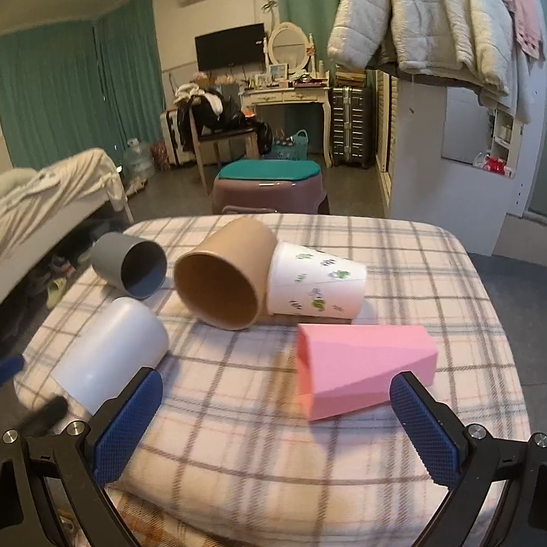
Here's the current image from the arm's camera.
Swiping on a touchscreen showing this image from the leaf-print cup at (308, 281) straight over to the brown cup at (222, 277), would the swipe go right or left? left
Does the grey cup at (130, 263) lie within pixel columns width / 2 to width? no
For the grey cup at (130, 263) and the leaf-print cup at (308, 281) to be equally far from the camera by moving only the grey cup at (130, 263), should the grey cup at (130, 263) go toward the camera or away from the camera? toward the camera
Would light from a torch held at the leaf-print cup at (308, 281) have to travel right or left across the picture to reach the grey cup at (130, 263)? left
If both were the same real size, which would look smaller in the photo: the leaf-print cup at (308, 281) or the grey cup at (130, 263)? the grey cup
